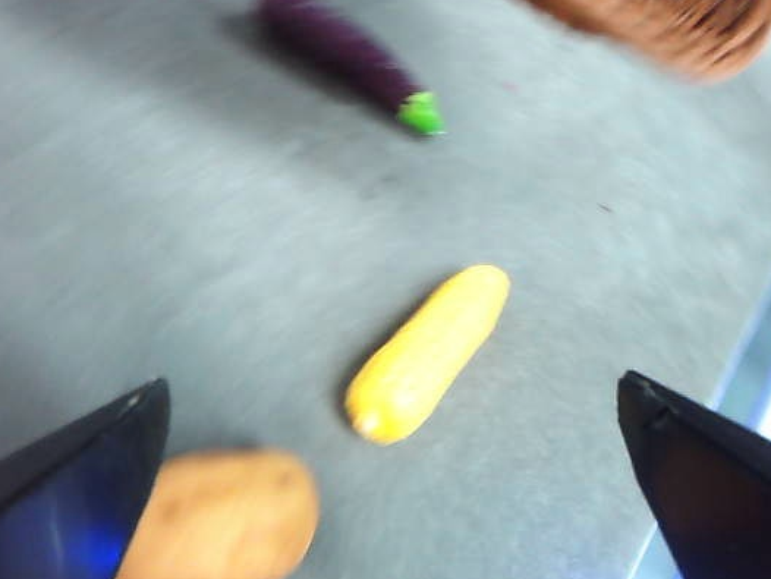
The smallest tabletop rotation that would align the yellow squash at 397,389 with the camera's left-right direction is 54 deg.
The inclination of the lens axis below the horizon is 55 deg.
